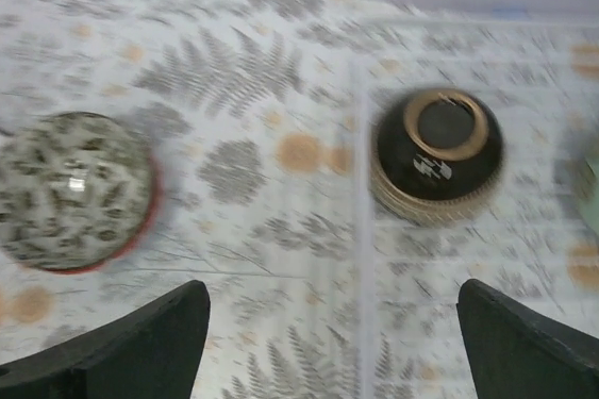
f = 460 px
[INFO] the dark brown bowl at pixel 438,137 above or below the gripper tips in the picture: above
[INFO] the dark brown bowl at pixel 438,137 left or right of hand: right
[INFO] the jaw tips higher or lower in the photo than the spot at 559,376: higher
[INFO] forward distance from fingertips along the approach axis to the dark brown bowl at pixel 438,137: 6.7 in
